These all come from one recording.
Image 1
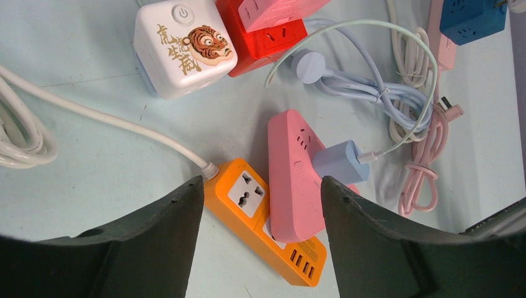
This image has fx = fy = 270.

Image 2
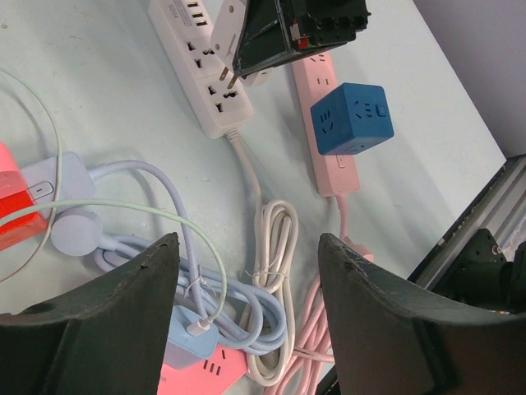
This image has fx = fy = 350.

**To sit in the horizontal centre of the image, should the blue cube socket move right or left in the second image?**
left

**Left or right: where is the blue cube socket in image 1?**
right

